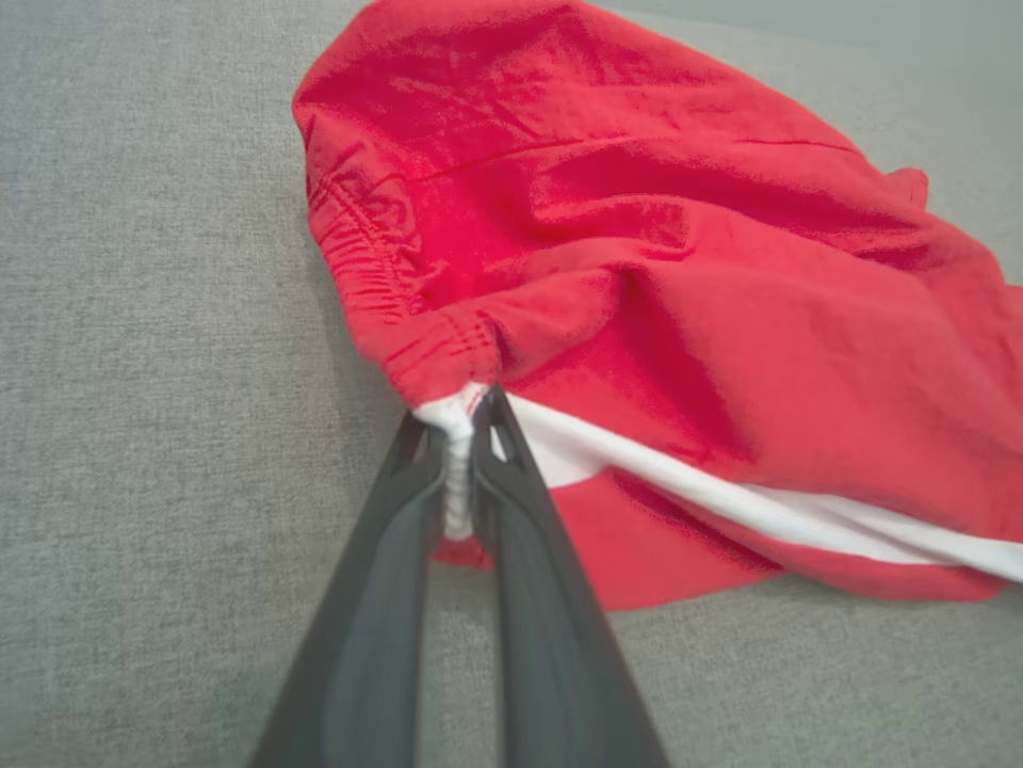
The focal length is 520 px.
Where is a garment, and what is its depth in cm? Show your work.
Position in the image: (616, 241)
Endpoints: (705, 57), (712, 590)
Size in pixels = √((712 - 705)² + (590 - 57)²) = 533 px
Real size ≈ 16.9 cm
Depth = focal length · real size / size in pixels = 520 · 16.9 / 533 = 16.5 cm
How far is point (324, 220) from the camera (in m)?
0.16
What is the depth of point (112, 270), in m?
0.17
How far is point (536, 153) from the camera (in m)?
0.16
